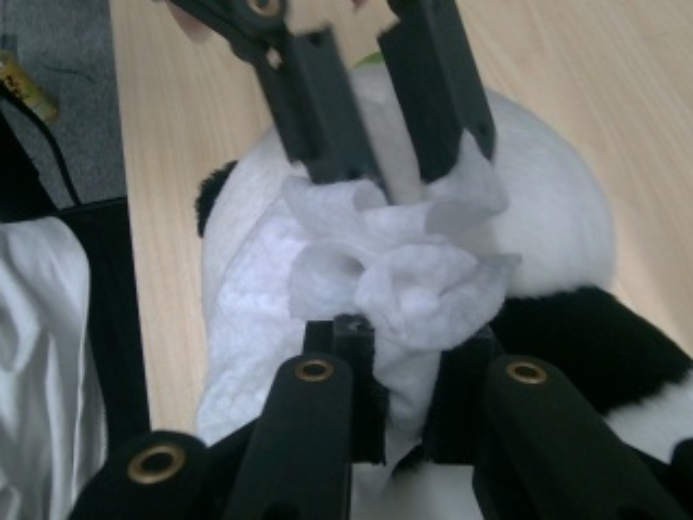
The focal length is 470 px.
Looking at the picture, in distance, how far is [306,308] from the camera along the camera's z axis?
0.303 ft

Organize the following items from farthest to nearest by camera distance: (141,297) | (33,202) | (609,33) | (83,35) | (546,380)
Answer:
1. (83,35)
2. (33,202)
3. (609,33)
4. (141,297)
5. (546,380)

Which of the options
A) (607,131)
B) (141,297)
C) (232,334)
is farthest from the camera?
(607,131)

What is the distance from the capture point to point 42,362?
0.880 feet

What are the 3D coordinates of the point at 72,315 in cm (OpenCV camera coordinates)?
(-17.6, 3.5, 29.8)

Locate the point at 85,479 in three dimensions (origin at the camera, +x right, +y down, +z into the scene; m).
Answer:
(-0.145, 0.122, 0.258)

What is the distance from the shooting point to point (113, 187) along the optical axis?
103.5 centimetres

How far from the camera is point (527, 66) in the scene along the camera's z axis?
282 mm

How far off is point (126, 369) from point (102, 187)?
2.848 feet

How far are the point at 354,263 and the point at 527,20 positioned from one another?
0.281m

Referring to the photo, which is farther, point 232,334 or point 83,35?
point 83,35

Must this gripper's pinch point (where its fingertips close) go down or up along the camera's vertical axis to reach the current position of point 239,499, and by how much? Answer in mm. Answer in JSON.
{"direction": "down", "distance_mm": 16}

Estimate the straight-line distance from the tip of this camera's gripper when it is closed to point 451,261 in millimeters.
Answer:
33

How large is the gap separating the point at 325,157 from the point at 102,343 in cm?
27.7

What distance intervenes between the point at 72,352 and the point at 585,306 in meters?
0.286

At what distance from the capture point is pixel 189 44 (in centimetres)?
29.4

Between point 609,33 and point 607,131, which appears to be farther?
point 609,33

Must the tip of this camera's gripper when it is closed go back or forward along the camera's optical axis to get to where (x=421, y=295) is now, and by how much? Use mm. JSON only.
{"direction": "back", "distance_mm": 33}

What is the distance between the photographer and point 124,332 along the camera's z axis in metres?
0.309

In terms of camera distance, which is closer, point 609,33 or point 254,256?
point 254,256

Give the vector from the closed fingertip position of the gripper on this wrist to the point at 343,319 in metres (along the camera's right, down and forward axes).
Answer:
(-0.009, 0.002, -0.029)

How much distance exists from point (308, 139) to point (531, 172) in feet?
0.230

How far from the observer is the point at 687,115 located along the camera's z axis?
0.872 ft

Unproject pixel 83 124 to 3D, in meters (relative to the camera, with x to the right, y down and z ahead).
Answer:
(-0.624, -0.321, 1.102)

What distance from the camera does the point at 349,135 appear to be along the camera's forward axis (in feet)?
0.276

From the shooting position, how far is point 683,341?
21.7 centimetres
